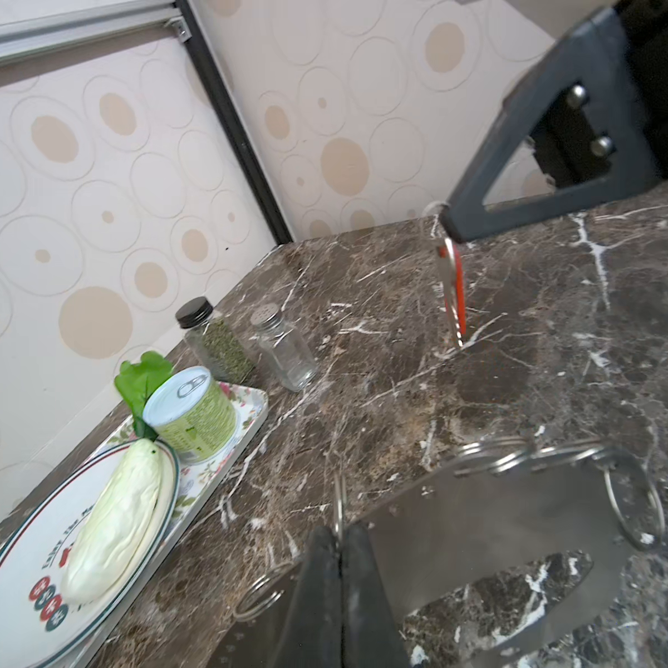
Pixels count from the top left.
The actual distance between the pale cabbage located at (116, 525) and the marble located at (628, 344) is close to 43.8 centimetres.
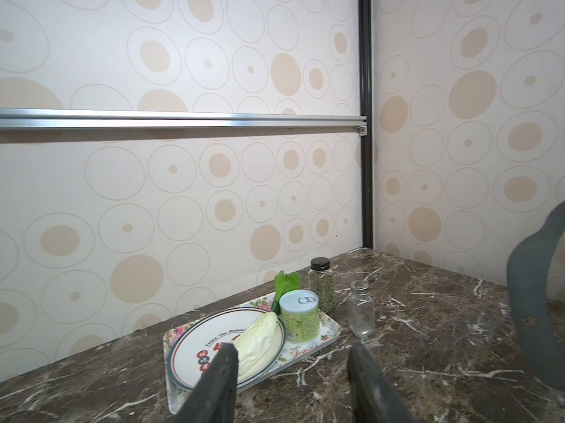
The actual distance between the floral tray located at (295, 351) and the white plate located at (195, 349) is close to 18.0 centimetres.
